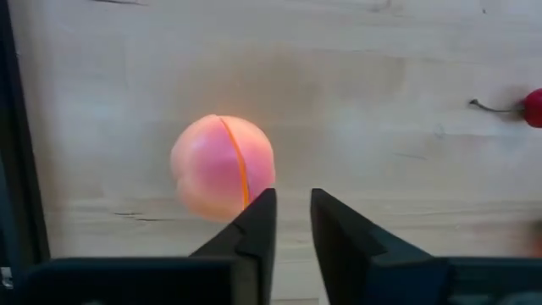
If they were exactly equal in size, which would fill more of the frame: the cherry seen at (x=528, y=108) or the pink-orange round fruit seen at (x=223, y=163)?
The pink-orange round fruit.
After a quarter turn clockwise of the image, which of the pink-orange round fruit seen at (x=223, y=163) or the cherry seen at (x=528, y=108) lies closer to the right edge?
The cherry.
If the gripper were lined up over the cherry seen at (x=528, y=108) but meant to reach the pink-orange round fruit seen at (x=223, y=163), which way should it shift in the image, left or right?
Left.
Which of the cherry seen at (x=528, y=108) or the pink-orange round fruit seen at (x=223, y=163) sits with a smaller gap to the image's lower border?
The pink-orange round fruit.
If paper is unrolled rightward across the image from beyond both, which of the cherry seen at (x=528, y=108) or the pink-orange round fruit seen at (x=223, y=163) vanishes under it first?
The pink-orange round fruit.
